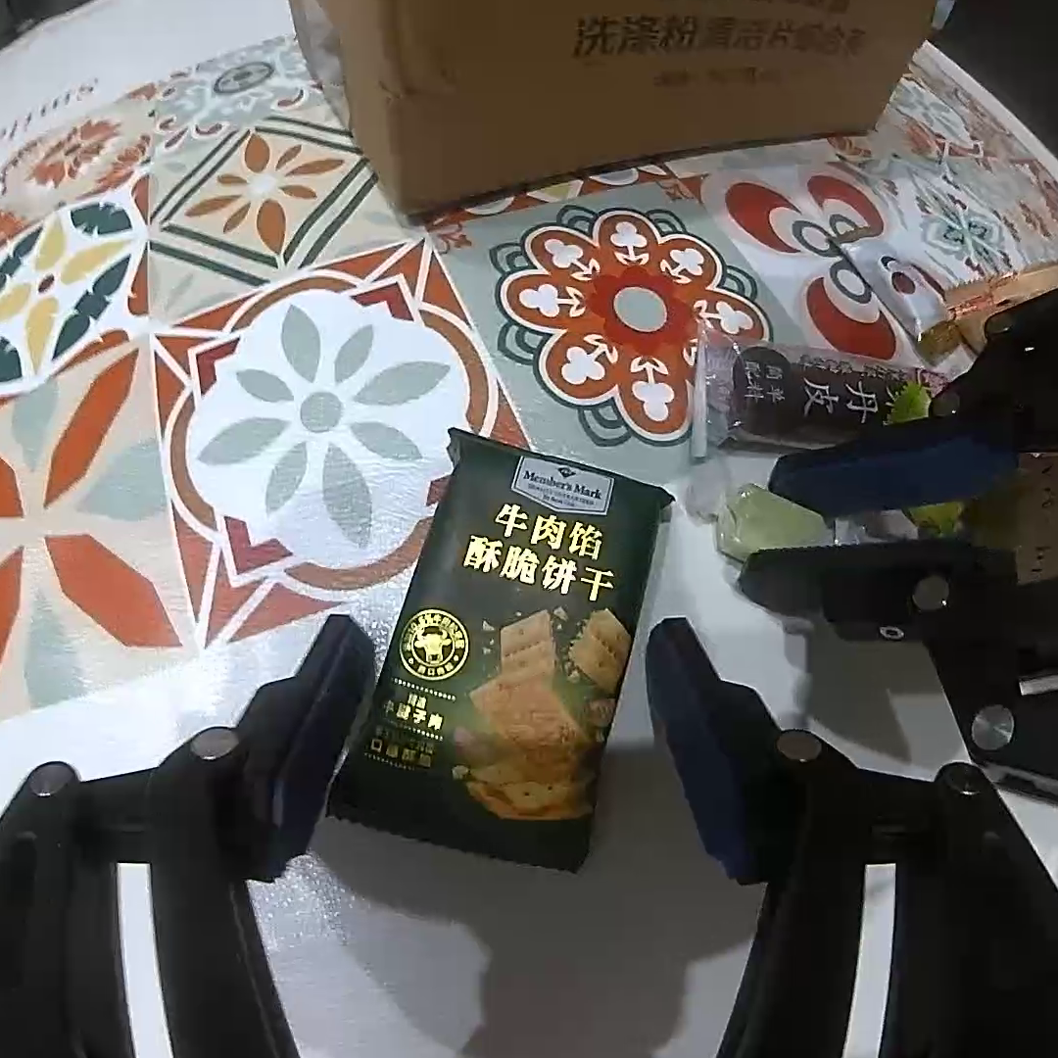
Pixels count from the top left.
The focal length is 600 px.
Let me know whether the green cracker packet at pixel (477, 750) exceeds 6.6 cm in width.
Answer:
No.
